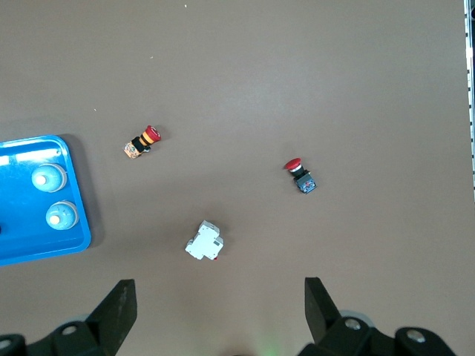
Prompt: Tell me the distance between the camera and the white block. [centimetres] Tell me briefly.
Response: 64.5 centimetres from the camera.

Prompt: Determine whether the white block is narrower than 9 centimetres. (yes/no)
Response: yes

